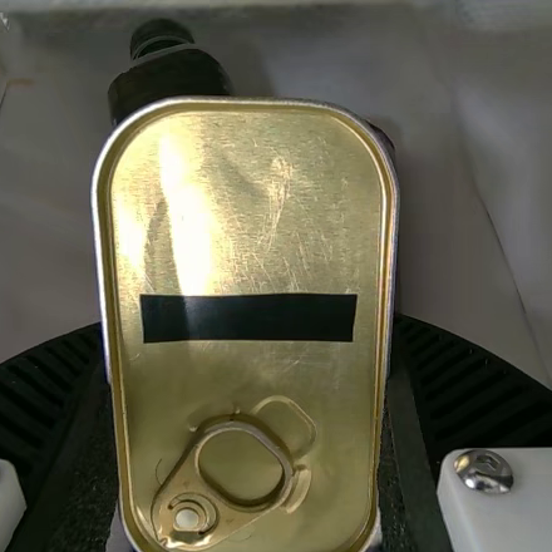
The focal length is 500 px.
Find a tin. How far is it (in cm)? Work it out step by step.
Position in the image: (254, 244)
Edge pixels: (104, 339), (388, 339)
Apparent size = 388 - 104 = 284 px
Actual size ~ 5.3 cm
Distance = focal length * actual size / apparent size = 500 * 5.3 / 284 = 9.3 cm
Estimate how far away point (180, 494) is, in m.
0.096
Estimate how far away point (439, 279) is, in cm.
24.9
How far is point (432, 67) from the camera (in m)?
0.291
